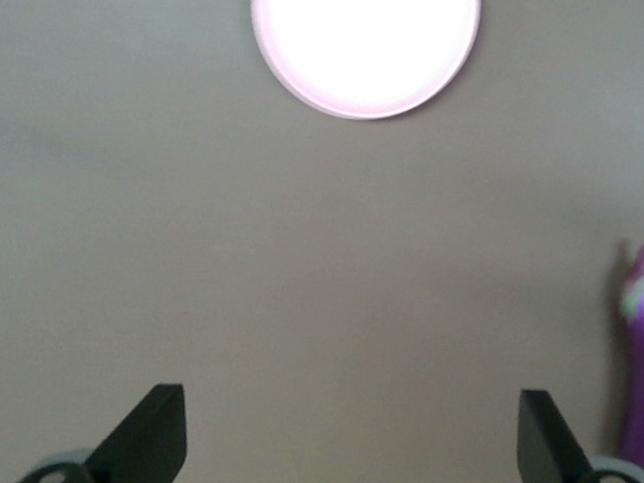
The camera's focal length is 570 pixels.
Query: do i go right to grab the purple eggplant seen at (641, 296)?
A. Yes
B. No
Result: A. Yes
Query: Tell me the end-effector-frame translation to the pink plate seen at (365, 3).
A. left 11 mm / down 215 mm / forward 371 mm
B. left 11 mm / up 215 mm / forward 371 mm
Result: B. left 11 mm / up 215 mm / forward 371 mm
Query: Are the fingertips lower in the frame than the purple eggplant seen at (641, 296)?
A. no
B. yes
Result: B. yes
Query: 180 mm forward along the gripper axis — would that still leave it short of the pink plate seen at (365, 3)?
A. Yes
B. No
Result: A. Yes
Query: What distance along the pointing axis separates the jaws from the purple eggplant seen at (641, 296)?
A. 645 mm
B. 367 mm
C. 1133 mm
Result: B. 367 mm
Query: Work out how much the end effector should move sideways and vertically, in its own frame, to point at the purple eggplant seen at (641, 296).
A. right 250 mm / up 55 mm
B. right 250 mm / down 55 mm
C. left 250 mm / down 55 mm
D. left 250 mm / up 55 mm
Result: B. right 250 mm / down 55 mm
